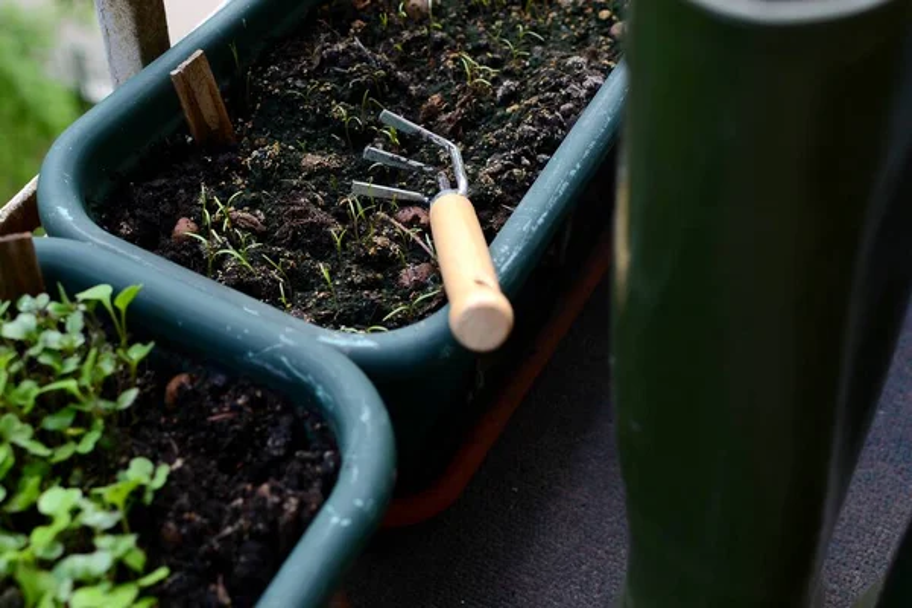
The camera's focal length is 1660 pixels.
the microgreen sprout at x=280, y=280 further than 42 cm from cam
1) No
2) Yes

2

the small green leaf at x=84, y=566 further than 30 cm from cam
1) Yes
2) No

1

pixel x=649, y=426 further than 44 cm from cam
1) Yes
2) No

1

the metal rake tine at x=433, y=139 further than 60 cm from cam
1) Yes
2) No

1

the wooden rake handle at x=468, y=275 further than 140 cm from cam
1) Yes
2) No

2

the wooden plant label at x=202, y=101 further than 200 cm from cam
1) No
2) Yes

1

